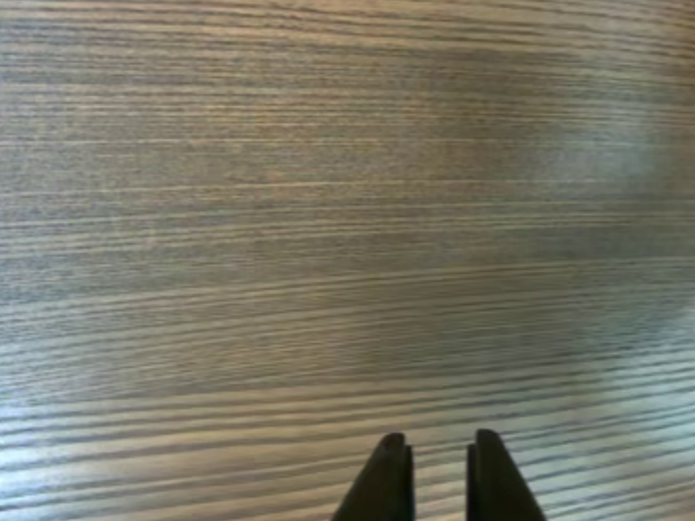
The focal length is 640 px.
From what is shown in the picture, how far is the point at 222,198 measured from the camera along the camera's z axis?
0.214 meters

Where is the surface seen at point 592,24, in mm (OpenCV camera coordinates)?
(90, -87, 220)

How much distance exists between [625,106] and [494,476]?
0.200 meters

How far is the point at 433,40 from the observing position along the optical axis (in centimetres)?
21.2

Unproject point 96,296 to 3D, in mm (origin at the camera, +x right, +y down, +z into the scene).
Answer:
(-78, 11, 216)

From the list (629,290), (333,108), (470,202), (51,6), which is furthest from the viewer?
(629,290)

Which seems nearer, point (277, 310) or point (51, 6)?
point (51, 6)

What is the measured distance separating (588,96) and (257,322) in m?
0.147

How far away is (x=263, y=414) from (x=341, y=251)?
0.067 metres

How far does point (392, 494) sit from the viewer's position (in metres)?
0.074

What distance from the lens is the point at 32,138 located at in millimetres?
199

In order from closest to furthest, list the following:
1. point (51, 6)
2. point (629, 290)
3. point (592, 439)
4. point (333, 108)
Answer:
point (51, 6) → point (333, 108) → point (629, 290) → point (592, 439)

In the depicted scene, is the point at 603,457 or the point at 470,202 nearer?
the point at 470,202

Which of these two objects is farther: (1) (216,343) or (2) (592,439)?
(2) (592,439)

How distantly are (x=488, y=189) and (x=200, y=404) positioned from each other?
5.07 inches

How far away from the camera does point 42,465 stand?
0.230 metres

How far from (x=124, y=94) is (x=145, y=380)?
95mm

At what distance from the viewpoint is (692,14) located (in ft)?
0.743

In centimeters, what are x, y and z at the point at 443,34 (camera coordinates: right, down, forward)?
(3.3, -7.7, 21.1)

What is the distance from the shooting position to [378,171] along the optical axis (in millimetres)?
222

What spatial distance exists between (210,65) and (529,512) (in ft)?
0.560

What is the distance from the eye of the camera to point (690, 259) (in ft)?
0.858

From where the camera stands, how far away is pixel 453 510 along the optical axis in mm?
275
